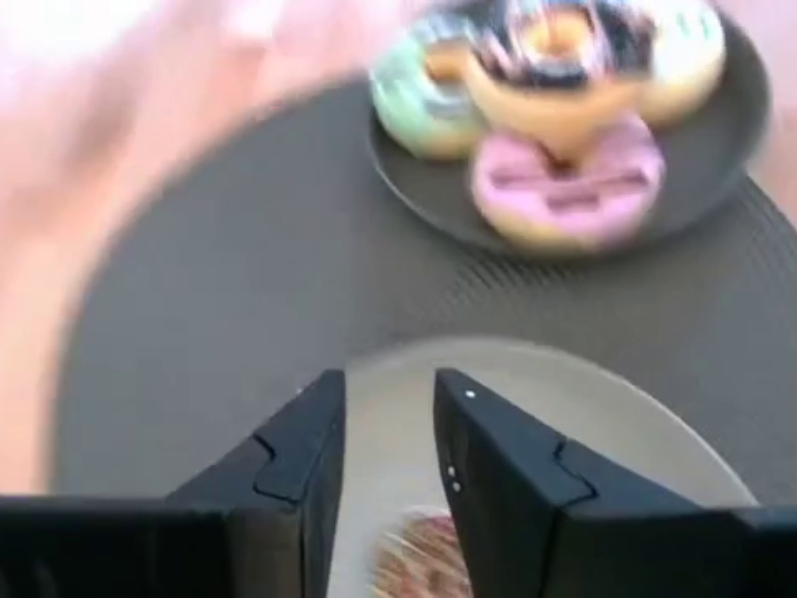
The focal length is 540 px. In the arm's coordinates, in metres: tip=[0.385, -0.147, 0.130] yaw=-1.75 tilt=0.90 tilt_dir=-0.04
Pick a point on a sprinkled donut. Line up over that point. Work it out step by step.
Sprinkled donut: at (424, 557)
Spot straight below the gripper: (408, 512)
Offset right in the picture ≈ 0.005 m
Offset up in the picture ≈ -0.017 m
Picture right, in the arm's axes = (cos(yaw), sin(yaw)) = (cos(-1.75), sin(-1.75)) = (-0.178, -0.984)
Picture up, in the arm's axes = (-sin(yaw), cos(yaw)) = (0.984, -0.178)
Move = offset right × picture right + offset up × picture up = 0.005 × (-0.178, -0.984) + (-0.017) × (0.984, -0.178) = (-0.018, -0.002) m
Target = tip + move = (0.385, -0.147) + (-0.018, -0.002) = (0.367, -0.149) m
Distance to move = √((-0.018)² + (-0.002)²) = 0.018 m
Lined up to begin with (within 0.02 m)? 0.018 < 0.02, so yes
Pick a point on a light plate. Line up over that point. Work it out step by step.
Light plate: at (588, 399)
Spot straight below the gripper: (408, 512)
Offset right in the picture ≈ 0.077 m
Offset up in the picture ≈ 0.040 m
Picture right, in the arm's axes = (cos(yaw), sin(yaw)) = (cos(-1.75), sin(-1.75)) = (-0.178, -0.984)
Picture up, in the arm's axes = (-sin(yaw), cos(yaw)) = (0.984, -0.178)
Move = offset right × picture right + offset up × picture up = 0.077 × (-0.178, -0.984) + 0.040 × (0.984, -0.178) = (0.026, -0.083) m
Target = tip + move = (0.385, -0.147) + (0.026, -0.083) = (0.411, -0.230) m
Distance to move = √(0.026² + (-0.083)²) = 0.087 m
Lined up to begin with (within 0.02 m)? 0.087 ≥ 0.02, so no
